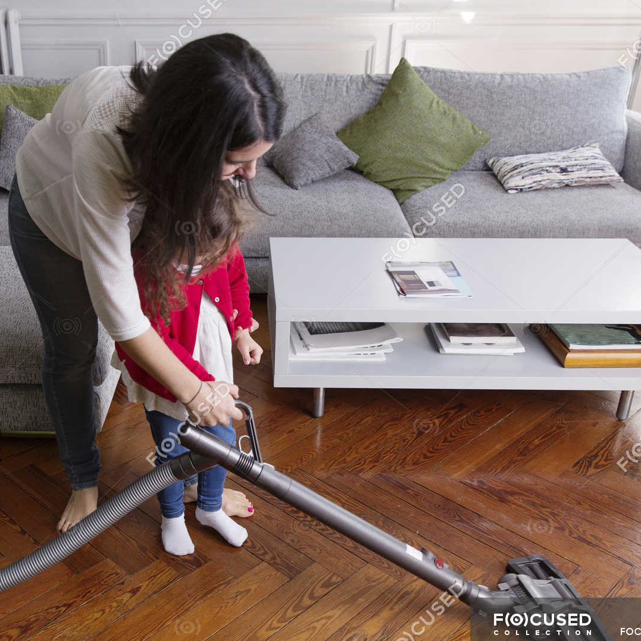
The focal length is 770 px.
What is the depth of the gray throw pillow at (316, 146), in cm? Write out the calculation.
Edges: (283, 180), (336, 133)
Real size ≈ 25.4 cm
Apparent size = √((336 - 283)² + (180 - 133)²) = 71 px
Depth = focal length · real size / apparent size = 770 · 25.4 / 71 = 275.5 cm
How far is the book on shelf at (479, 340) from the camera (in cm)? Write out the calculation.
Edges: (430, 338), (519, 340)
Real size ≈ 22.8 cm
Apparent size = √((519 - 430)² + (340 - 338)²) = 89 px
Depth = focal length · real size / apparent size = 770 · 22.8 / 89 = 197.3 cm
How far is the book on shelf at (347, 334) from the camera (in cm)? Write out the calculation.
Edges: (300, 336), (398, 336)
Real size ≈ 25.3 cm
Apparent size = 398 - 300 = 98 px
Depth = focal length · real size / apparent size = 770 · 25.3 / 98 = 198.8 cm
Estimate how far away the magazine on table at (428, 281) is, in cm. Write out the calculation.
Edges: (385, 264), (471, 295)
Real size ≈ 23.0 cm
Apparent size = √((471 - 385)² + (295 - 264)²) = 91 px
Depth = focal length · real size / apparent size = 770 · 23.0 / 91 = 194.6 cm
